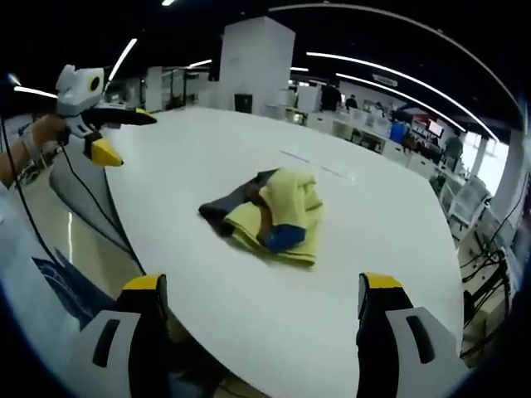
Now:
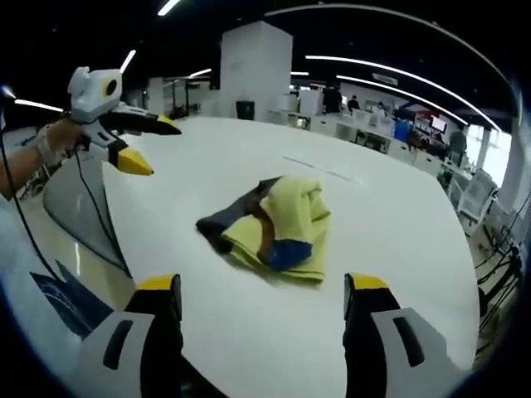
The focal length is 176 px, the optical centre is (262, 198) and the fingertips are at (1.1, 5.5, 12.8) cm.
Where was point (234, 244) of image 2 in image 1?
[235, 227]
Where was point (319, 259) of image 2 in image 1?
[311, 244]
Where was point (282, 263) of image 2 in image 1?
[278, 245]
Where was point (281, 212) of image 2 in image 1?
[279, 201]
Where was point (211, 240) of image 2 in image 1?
[214, 224]
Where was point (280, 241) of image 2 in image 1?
[277, 226]
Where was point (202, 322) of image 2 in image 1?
[204, 298]
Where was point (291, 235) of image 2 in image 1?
[287, 221]
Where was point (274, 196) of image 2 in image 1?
[272, 186]
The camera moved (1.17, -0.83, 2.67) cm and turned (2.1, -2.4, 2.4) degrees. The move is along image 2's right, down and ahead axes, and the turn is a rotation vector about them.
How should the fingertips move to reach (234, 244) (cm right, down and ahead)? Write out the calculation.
Same point in image 1: (235, 227)
Lens distortion: small
Corrected for the turn = (235, 227) rotated by (-2.1, 2.4, -2.4) degrees = (244, 234)
Parallax in x = 244 - 234 = 10 px
Pixels from centre = 244 - 262 = -18 px
Depth = (focal length * move right - pixels from centre * move ahead) / parallax = (176 * 1.17 - (-18) * 2.67) / 10 = (205.92 - (-48.06)) / 10 = 253.98 / 10 = 25.4 cm
Right of the camera ~ -4.2 cm
Down from the camera ~ 6.8 cm
Offset = (right, down, depth) - fingertips = (-4.2, 6.8, 25.4) - (1.1, 5.5, 12.8) = (-5.3, 1.3, 12.6) cm
Between the fingers? no
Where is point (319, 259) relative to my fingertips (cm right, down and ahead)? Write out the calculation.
Same point in image 1: (311, 244)
Lens distortion: too large to triangulate
Depth by eye ~ 24.0 cm
Right of the camera ~ 8.4 cm
Down from the camera ~ 8.9 cm
Offset = (right, down, depth) - fingertips = (8.4, 8.9, 24.0) - (1.1, 5.5, 12.8) = (7.3, 3.4, 11.2) cm
Between the fingers? no
